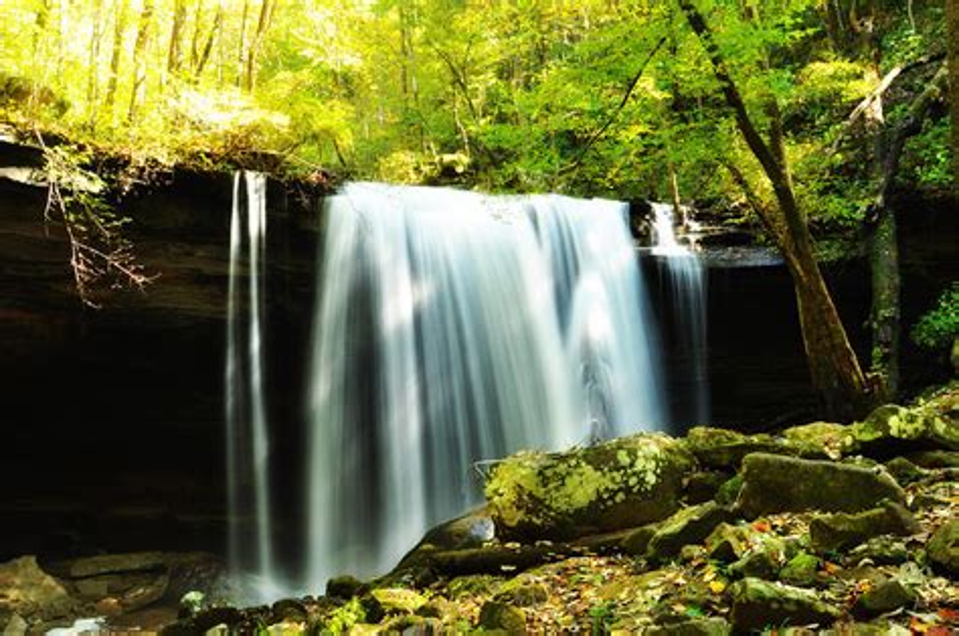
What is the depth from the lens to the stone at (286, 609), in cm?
647.3
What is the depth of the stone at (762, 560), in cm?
375.8
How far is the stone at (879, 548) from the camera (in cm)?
361.5
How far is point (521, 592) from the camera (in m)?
4.859
